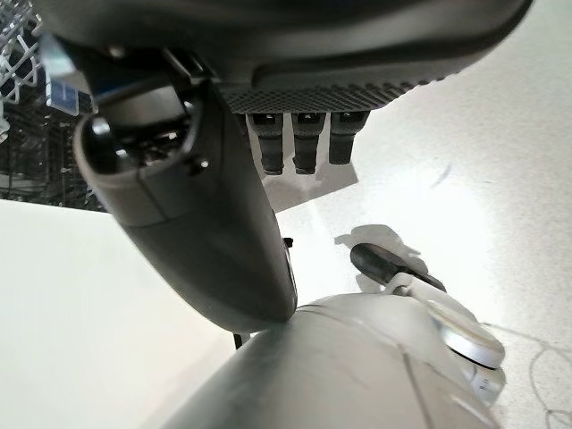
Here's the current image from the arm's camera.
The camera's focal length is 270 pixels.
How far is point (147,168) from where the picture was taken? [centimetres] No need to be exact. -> 4
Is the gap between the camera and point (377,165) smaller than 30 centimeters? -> No.
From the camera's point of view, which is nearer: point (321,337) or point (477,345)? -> point (321,337)
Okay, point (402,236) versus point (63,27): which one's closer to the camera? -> point (63,27)
